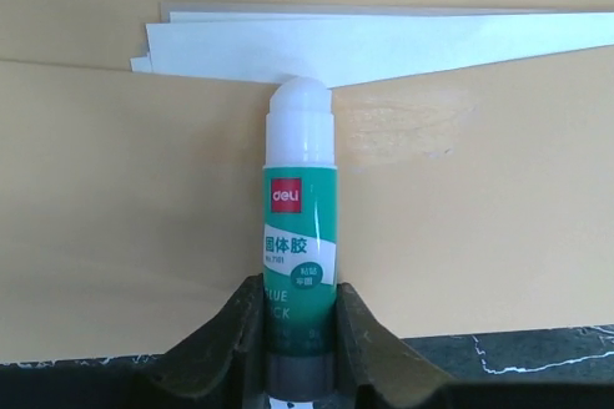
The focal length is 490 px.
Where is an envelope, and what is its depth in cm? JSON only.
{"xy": [511, 190], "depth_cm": 14.7}
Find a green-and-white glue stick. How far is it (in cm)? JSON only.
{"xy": [300, 186], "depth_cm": 12.0}
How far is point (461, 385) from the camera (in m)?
0.03
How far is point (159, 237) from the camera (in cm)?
14.5
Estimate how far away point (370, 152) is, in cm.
14.1
